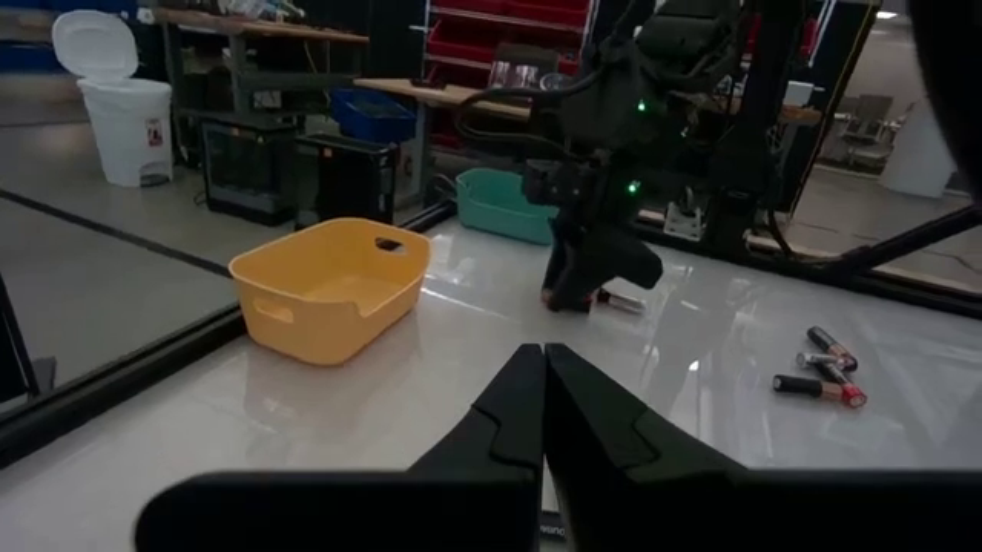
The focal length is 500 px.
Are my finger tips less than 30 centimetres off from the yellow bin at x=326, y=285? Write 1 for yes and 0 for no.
0

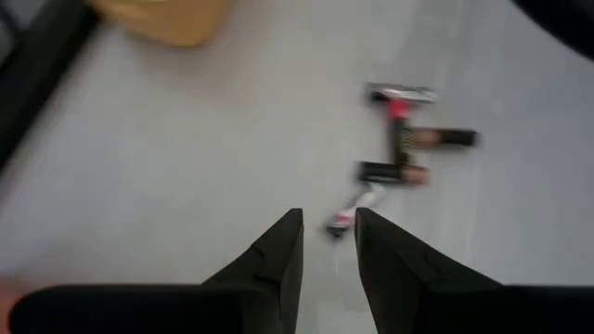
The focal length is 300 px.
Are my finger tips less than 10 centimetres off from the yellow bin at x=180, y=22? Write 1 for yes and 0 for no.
0

